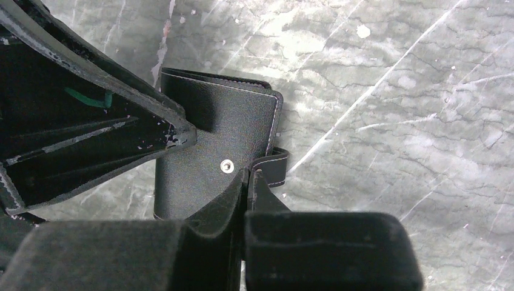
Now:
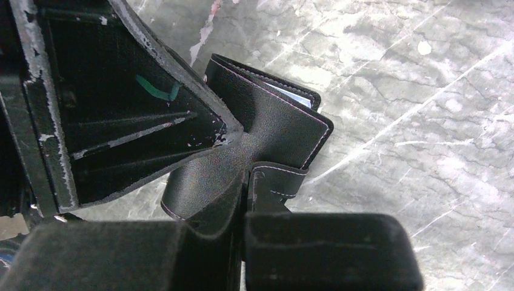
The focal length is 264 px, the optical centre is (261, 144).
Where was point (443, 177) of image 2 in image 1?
[414, 157]
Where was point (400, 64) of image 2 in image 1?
[343, 51]
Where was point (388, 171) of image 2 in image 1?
[355, 159]
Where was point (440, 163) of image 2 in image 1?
[408, 143]
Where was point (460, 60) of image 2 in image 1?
[402, 37]
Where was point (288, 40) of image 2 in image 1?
[233, 47]
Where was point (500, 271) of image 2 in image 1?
[504, 255]
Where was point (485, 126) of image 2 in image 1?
[446, 98]
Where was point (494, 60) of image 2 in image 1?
[437, 31]
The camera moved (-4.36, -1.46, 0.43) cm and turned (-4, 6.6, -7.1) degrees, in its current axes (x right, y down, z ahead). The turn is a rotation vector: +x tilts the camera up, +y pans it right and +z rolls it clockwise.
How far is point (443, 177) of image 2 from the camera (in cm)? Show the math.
Same point in image 1: (414, 157)
Lens distortion: small
With the camera's turn undone = (414, 157) rotated by (4, -6.6, 7.1) degrees = (374, 154)
Disparity in x = 374 − 443 = -69 px
Pixels from centre = 374 − 261 = 113 px
Depth = (focal length × move right − pixels from centre × move ahead) / disparity = (264 × (-4.36) − 113 × 0.43) / (-69) = (-1151.04 − 48.59) / (-69) = -1199.63 / (-69) = 17.4 cm
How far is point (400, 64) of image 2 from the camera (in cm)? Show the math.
Same point in image 1: (343, 51)
Lens distortion: small
With the camera's turn undone = (343, 51) rotated by (4, -6.6, 7.1) degrees = (324, 42)
Disparity in x = 324 − 400 = -76 px
Pixels from centre = 324 − 261 = 63 px
Depth = (focal length × move right − pixels from centre × move ahead) / disparity = (264 × (-4.36) − 63 × 0.43) / (-76) = (-1151.04 − 27.09) / (-76) = -1178.13 / (-76) = 15.5 cm
